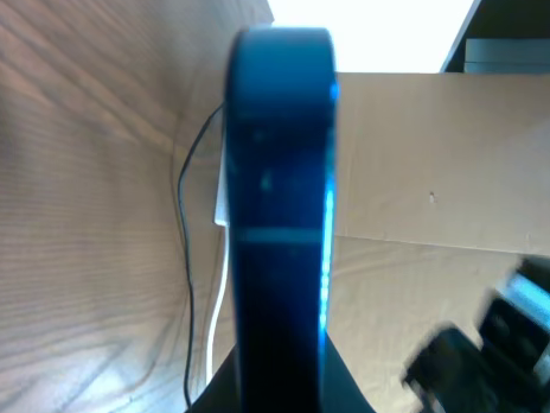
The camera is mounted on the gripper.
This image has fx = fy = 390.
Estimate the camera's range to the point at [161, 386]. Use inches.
Looks like 17.4 inches.
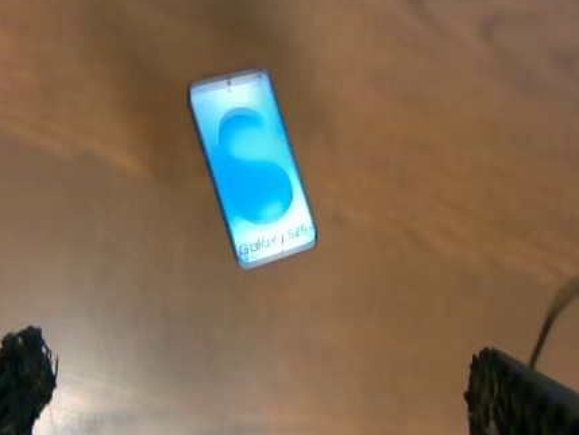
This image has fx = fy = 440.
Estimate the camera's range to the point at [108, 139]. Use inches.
Looks like 13.6 inches.
